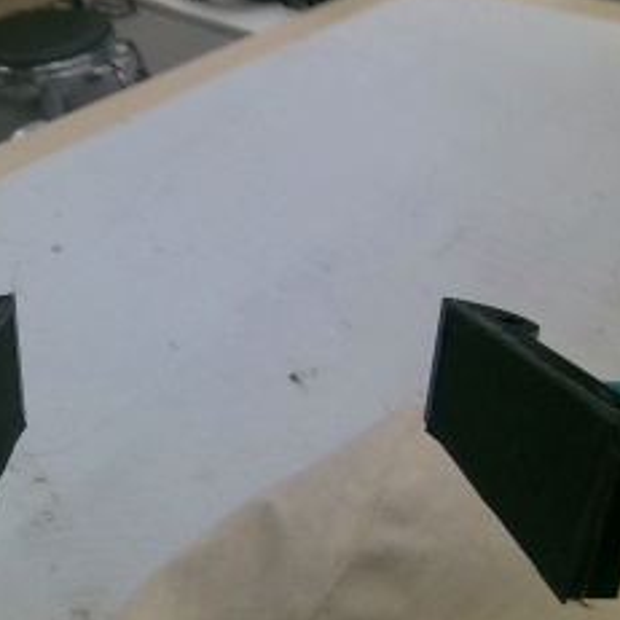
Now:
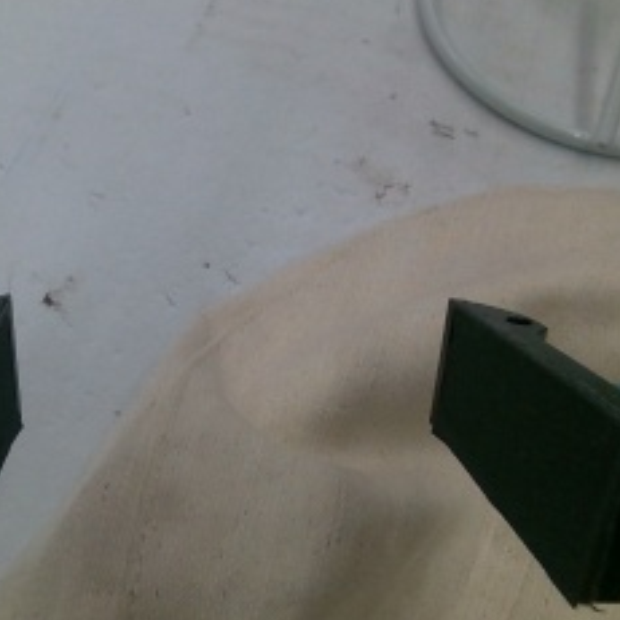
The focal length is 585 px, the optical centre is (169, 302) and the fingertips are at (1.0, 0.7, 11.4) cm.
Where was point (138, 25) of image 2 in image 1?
[401, 231]
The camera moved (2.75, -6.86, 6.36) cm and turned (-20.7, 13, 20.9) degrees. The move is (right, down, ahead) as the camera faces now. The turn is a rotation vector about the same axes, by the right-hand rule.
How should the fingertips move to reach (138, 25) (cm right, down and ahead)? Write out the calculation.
In image 1: (401, 231)
Lens distortion: small
With the camera's turn undone = (401, 231) rotated by (20.7, -13, -20.9) degrees = (197, -53)
Shift in y = -53 - 25 = -78 px
Pixels from centre = -53 - 302 = -355 px
Depth = (focal length · move down - pixels from centre · move ahead) / shift = (585 · (-6.86) - (-355) · 6.36) / (-78) = (-4013.1 - (-2257.8)) / (-78) = -1755.3 / (-78) = 22.5 cm
Right of the camera = (x - centre x) · depth / focal length = (138 - 169) · 22.5 / 585 = -1.2 cm
Down from the camera = (y - centre y) · depth / focal length = (25 - 302) · 22.5 / 585 = -10.7 cm
From the fingertips = (right, down, depth) - fingertips = (-1.2, -10.7, 22.5) - (1.0, 0.7, 11.4) = (-2.2, -11.4, 11.1) cm
Between the fingers? no
